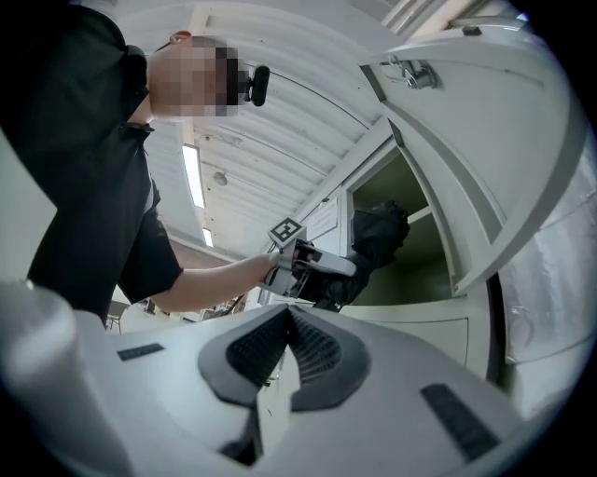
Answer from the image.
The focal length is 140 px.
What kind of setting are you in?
You are indoors, in a room with a white ridged ceiling and an open white cabinet.

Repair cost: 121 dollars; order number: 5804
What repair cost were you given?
121 dollars

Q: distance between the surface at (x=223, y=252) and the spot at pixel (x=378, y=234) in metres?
About 4.86 m.

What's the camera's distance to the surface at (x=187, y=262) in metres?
About 4.03 m.

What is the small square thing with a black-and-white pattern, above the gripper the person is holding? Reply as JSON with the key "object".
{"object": "fiducial marker"}

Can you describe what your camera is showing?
A person in a dark short-sleeved top, with a camera worn on the head, holds a gripper device near a dark object in front of an open white cabinet.

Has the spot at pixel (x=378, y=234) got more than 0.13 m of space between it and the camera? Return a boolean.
True

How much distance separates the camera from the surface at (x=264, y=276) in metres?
About 0.26 m.

